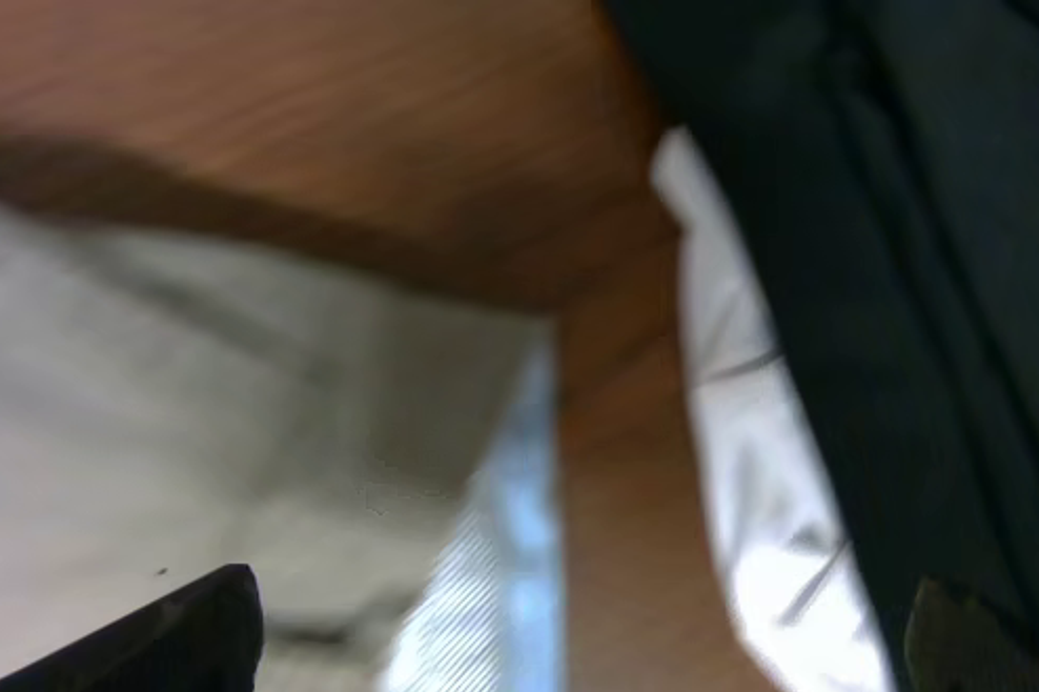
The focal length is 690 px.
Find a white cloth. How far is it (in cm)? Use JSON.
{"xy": [804, 619], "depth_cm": 18.5}
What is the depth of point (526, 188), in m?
0.206
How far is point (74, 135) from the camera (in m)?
0.203
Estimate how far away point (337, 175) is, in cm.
20.4
